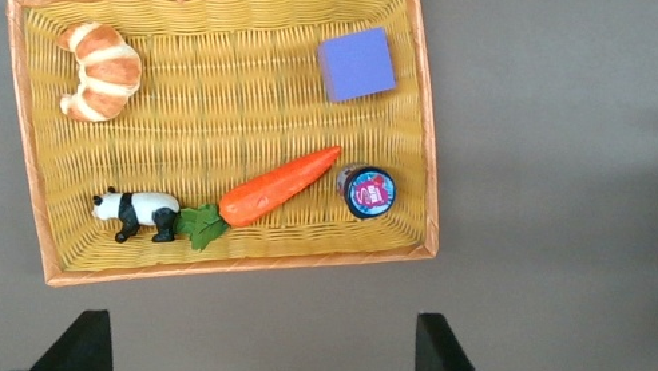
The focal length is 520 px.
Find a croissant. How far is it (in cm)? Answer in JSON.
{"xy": [108, 62], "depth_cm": 50.4}
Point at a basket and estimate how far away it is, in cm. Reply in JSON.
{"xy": [230, 102], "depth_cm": 56.1}
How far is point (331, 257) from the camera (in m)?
0.519
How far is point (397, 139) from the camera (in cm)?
55.1
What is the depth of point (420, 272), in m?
0.587
